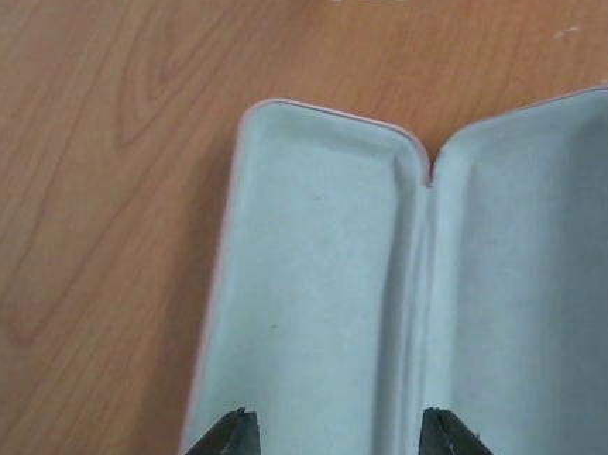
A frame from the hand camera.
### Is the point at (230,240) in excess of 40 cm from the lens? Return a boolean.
False

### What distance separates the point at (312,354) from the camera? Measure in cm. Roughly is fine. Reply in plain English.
Looking through the camera, the point at (312,354) is about 19 cm away.

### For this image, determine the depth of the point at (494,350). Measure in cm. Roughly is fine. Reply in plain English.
From the viewpoint of this photo, the point at (494,350) is 18 cm away.

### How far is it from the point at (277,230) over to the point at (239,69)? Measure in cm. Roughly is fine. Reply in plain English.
The distance from the point at (277,230) to the point at (239,69) is 9 cm.

